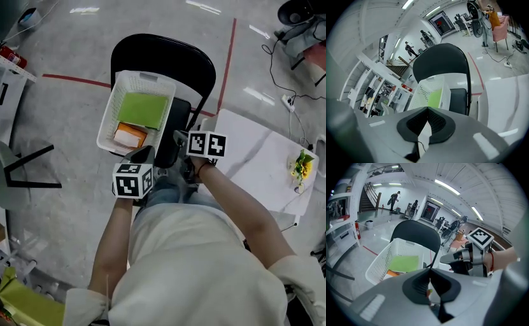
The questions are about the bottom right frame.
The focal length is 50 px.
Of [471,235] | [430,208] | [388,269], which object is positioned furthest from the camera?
[430,208]

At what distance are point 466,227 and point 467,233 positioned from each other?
0.79m

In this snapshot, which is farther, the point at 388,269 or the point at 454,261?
the point at 388,269

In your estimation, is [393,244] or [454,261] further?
[393,244]

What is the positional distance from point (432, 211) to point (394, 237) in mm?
6310

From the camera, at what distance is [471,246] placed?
0.11 metres

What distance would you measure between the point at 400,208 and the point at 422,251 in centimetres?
438.9

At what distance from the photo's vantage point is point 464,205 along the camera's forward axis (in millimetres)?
2341

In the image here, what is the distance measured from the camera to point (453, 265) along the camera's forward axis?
144mm

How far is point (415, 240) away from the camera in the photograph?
0.40m

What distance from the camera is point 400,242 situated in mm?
374

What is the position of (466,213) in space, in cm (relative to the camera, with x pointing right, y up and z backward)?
(347.9, 286.3, -331.9)

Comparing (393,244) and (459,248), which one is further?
(459,248)

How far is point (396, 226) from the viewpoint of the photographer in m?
0.34

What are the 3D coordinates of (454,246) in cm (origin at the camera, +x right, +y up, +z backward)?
(103.3, -8.1, -182.1)

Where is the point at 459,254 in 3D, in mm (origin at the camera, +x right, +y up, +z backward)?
(92, -30, -128)

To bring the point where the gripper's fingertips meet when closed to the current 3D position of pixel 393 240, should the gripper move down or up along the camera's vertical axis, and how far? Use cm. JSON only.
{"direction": "up", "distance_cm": 8.4}

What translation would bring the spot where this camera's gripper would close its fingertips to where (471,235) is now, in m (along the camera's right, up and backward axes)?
(0.122, 0.081, -0.007)

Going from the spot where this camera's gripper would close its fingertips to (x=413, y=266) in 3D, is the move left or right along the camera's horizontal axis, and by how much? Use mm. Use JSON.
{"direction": "left", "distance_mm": 121}

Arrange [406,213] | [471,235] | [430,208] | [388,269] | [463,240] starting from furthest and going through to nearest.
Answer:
[430,208] → [406,213] → [463,240] → [388,269] → [471,235]

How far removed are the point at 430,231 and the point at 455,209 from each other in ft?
17.73

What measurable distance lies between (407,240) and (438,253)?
134.4 cm

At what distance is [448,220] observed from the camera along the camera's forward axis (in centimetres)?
541.4

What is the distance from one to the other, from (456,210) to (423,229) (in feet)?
17.93

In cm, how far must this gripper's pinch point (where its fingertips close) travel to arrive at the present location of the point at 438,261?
124.4

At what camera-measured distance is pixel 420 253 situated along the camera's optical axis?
0.43 m

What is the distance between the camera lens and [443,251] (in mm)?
1801
